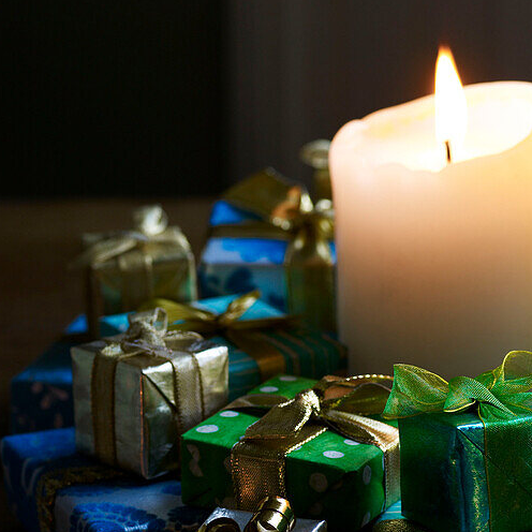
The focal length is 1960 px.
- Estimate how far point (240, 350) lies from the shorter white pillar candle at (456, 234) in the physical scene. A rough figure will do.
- 94 mm
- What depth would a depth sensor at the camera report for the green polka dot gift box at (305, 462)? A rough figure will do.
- 595 mm
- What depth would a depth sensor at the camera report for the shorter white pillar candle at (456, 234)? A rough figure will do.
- 670 mm
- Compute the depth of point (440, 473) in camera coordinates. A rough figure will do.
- 579 mm
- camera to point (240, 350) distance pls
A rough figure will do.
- 706 mm
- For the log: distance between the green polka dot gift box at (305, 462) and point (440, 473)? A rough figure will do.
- 44 mm
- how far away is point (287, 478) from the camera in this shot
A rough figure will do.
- 601 mm
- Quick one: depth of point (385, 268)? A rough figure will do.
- 683 mm
